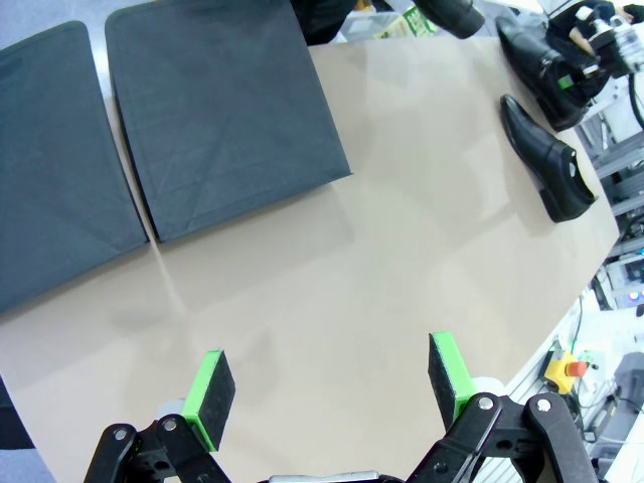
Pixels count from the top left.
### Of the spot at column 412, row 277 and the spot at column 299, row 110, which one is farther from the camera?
The spot at column 412, row 277.

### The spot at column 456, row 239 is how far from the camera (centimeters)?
Approximately 50.9 cm.

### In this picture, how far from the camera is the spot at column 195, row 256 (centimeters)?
Approximately 37.3 cm.

